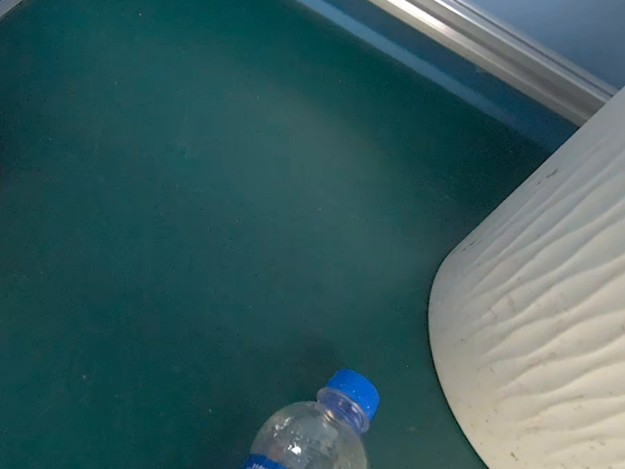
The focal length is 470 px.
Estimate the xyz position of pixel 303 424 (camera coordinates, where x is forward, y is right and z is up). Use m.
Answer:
(0.237, -0.006, -0.089)

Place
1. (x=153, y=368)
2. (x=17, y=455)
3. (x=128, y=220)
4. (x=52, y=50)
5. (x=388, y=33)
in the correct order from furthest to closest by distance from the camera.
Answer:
(x=388, y=33), (x=52, y=50), (x=128, y=220), (x=153, y=368), (x=17, y=455)

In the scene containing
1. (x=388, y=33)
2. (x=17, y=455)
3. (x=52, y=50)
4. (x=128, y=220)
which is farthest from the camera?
(x=388, y=33)

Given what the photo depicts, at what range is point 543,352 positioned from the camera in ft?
0.875

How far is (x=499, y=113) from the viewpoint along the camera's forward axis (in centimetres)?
52.3

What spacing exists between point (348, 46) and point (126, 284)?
32.6 centimetres

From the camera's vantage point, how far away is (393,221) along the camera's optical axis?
0.397 meters

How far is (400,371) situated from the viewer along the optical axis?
13.12 inches

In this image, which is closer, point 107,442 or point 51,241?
point 107,442

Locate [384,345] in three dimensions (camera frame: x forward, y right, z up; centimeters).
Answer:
(33.8, 4.8, -7.3)

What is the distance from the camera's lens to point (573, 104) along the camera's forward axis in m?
0.443

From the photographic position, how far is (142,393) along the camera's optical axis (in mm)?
254

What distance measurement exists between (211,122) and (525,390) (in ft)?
0.886

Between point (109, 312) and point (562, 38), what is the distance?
17.05 inches

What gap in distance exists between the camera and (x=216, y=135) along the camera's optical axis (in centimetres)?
36.1

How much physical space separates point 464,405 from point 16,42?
39.4 centimetres

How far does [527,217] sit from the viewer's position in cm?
29.1

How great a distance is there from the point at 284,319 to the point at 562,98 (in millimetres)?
312

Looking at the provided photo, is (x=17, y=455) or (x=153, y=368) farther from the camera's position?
(x=153, y=368)

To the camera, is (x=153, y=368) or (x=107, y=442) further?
(x=153, y=368)

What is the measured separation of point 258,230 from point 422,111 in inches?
9.14

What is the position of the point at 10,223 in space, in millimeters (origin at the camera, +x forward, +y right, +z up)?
(265, -184, 6)

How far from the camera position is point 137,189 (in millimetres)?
311
